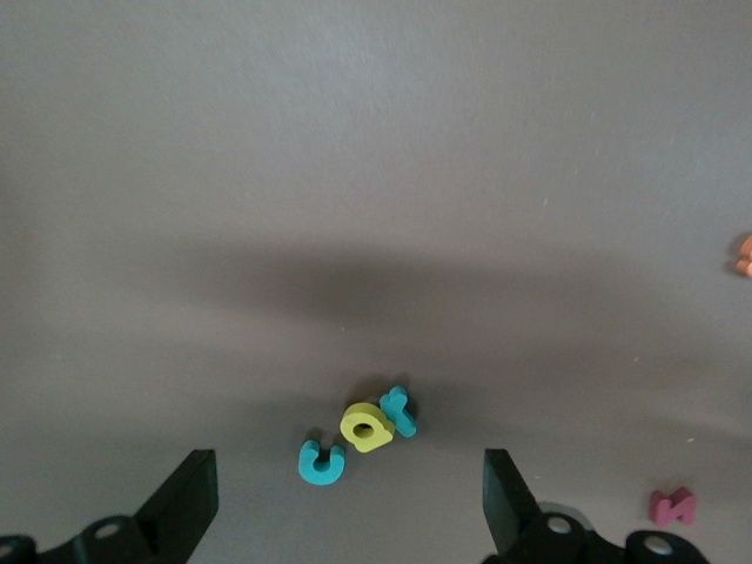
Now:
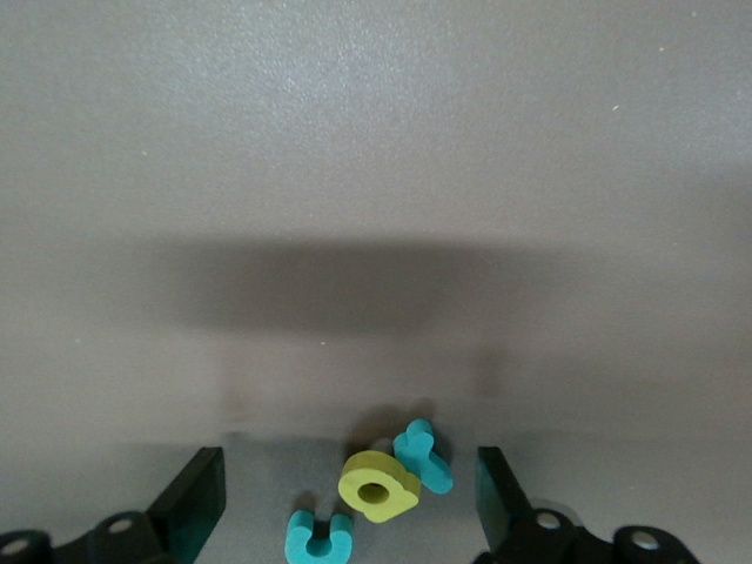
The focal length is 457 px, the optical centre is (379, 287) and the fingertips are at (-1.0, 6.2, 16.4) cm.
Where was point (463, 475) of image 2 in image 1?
[424, 427]
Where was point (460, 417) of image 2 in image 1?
[427, 387]
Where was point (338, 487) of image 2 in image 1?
[340, 424]
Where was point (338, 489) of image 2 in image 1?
[340, 426]
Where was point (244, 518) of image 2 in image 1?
[270, 443]
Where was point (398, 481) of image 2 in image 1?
[381, 423]
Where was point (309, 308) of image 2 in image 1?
[332, 303]
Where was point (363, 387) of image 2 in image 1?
[363, 360]
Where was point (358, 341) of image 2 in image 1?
[364, 329]
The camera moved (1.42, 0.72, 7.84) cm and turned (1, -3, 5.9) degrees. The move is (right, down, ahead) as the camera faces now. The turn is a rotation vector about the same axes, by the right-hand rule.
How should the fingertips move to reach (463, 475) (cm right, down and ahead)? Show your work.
Same point in image 1: (424, 427)
Lens distortion: small
With the camera's turn undone = (424, 427) rotated by (-1, 3, -5.9) degrees = (463, 430)
Shift in y = 430 − 475 = -45 px
Pixels from centre = 430 − 287 = 143 px
Depth = (focal length × move down − pixels from centre × move ahead) / shift = (457 × 0.72 − 143 × 7.84) / (-45) = (329.04 − 1121.12) / (-45) = -792.08 / (-45) = 17.6 cm
Right of the camera = (x − centre x) × depth / focal length = (463 − 379) × 17.6 / 457 = 3.2 cm
Down from the camera = (y − centre y) × depth / focal length = (475 − 287) × 17.6 / 457 = 7.2 cm
From the fingertips = (right, down, depth) − fingertips = (3.2, 7.2, 17.6) − (-1.0, 6.2, 16.4) = (4.2, 1.0, 1.2) cm
Is that point where the fingertips would close? maybe
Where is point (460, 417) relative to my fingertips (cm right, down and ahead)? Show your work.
Same point in image 1: (427, 387)
Lens distortion: small
With the camera's turn undone = (427, 387) rotated by (-1, 3, -5.9) degrees = (462, 389)
Shift in y = 389 − 417 = -28 px
Pixels from centre = 389 − 287 = 102 px
Depth = (focal length × move down − pixels from centre × move ahead) / shift = (457 × 0.72 − 102 × 7.84) / (-28) = (329.04 − 799.68) / (-28) = -470.64 / (-28) = 16.8 cm
Right of the camera = (x − centre x) × depth / focal length = (460 − 379) × 16.8 / 457 = 3.0 cm
Down from the camera = (y − centre y) × depth / focal length = (417 − 287) × 16.8 / 457 = 4.8 cm
From the fingertips = (right, down, depth) − fingertips = (3.0, 4.8, 16.8) − (-1.0, 6.2, 16.4) = (4.0, -1.4, 0.4) cm
Is that point where the fingertips would close? maybe
